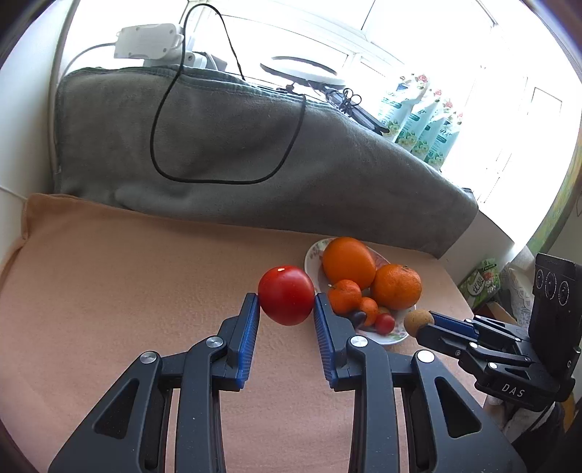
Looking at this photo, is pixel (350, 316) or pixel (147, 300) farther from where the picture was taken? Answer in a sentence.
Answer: Comparing pixel (147, 300) and pixel (350, 316), the more distant object is pixel (350, 316).
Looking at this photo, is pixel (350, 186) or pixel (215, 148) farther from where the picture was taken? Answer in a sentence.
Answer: Comparing pixel (215, 148) and pixel (350, 186), the more distant object is pixel (350, 186).
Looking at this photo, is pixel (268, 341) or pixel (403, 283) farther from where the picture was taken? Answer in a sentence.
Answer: Comparing pixel (403, 283) and pixel (268, 341), the more distant object is pixel (403, 283).
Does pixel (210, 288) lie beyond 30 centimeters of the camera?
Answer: no
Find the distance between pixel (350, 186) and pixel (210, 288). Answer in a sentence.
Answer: The actual distance between pixel (350, 186) and pixel (210, 288) is close to 21.7 centimeters.
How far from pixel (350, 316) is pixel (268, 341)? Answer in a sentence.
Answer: Going straight from pixel (268, 341) to pixel (350, 316) covers 9.0 centimeters.
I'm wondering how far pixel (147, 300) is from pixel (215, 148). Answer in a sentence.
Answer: The estimated distance from pixel (147, 300) to pixel (215, 148) is 17.6 centimeters.
